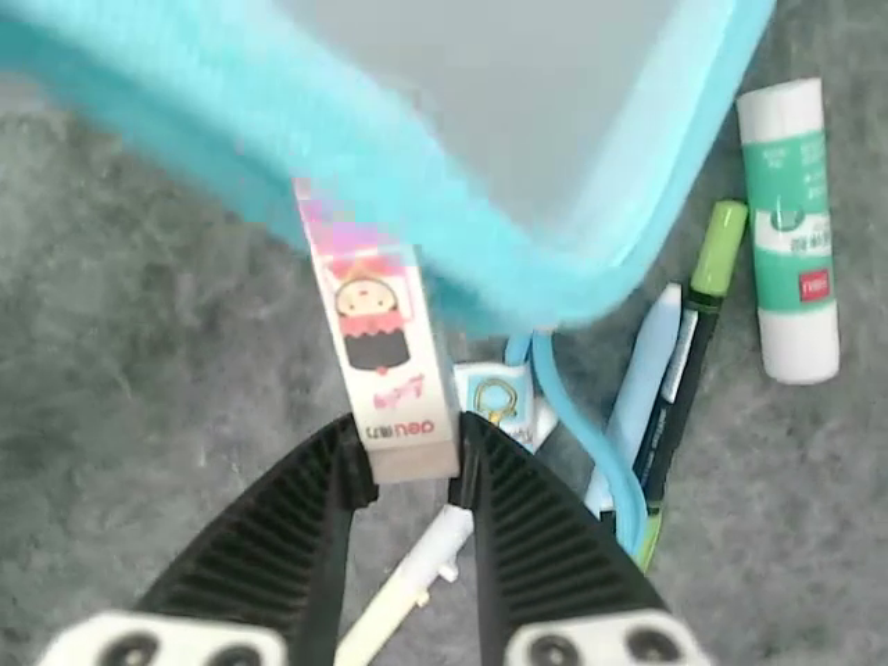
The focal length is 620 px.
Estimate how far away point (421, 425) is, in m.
0.12
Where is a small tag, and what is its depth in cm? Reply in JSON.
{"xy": [493, 400], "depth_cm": 18.8}
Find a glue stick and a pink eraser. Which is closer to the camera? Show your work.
Glue stick: at (790, 229), depth ≈ 16.8 cm
Pink eraser: at (378, 348), depth ≈ 11.0 cm
Comparison: 11.0 < 16.8
Answer: pink eraser
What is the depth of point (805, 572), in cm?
22.3
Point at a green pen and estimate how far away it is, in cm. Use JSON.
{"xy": [697, 312], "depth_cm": 18.4}
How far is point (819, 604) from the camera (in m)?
0.23
